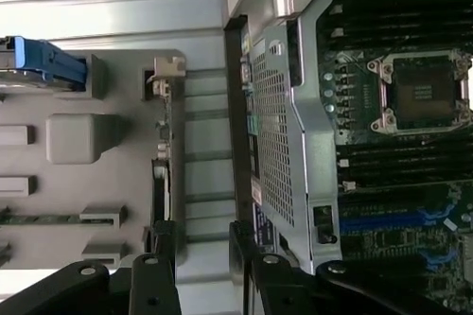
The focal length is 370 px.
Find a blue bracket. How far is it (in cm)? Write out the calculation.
Position in the image: (41, 57)
Opposite edges: (46, 81), (53, 45)
Size in the image = √((53 − 46)² + (81 − 45)²) = 37 px
True size ≈ 2.2 cm
Distance from the camera = focal length × true size / size in the image = 370 × 2.2 / 37 = 22.0 cm
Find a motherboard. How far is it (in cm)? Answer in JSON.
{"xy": [404, 60], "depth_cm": 34.2}
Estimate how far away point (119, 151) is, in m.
0.354
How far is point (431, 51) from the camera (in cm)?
34.3
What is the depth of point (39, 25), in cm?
35.8
